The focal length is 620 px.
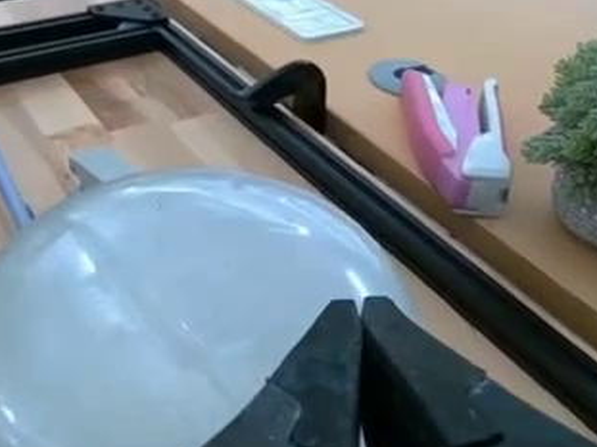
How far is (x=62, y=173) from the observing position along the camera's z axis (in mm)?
429

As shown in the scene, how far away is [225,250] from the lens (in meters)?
0.137

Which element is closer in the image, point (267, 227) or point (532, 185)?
point (267, 227)

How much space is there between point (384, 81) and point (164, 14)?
0.216m

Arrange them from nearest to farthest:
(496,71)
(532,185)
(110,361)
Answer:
(110,361) → (532,185) → (496,71)

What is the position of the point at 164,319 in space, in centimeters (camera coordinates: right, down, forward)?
(-2.7, 1.9, 12.5)

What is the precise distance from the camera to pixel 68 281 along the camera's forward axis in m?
0.132

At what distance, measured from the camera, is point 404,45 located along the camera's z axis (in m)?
0.638

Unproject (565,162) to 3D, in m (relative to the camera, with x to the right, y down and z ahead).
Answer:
(0.155, -0.036, 0.365)

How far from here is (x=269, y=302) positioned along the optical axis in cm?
12.8

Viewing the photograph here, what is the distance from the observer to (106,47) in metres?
0.552

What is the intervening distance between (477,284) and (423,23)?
424 mm

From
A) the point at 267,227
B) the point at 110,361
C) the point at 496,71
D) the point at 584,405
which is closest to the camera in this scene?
the point at 110,361

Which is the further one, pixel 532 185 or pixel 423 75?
pixel 423 75

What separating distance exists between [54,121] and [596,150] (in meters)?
0.376

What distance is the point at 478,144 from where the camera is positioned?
43.9cm

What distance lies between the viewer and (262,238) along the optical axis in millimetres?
139

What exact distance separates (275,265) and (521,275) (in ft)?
1.005

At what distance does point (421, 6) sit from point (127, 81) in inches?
14.57

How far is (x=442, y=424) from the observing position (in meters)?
0.064

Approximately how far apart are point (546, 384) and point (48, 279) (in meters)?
0.264

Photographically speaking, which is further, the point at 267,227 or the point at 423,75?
the point at 423,75

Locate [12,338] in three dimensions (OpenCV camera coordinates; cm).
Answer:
(-5.6, 2.3, 12.3)
